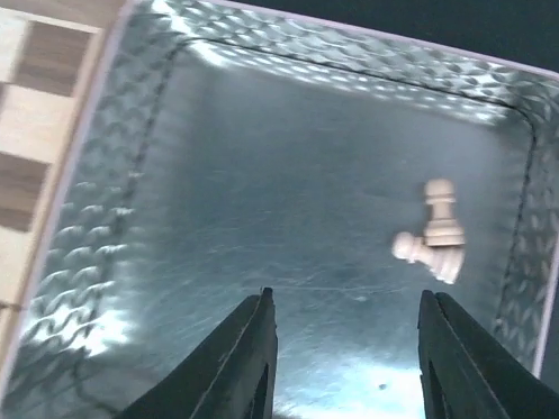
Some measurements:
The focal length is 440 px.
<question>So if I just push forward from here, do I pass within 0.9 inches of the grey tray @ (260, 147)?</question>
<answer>no</answer>
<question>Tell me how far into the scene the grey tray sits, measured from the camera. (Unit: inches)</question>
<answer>7.8</answer>
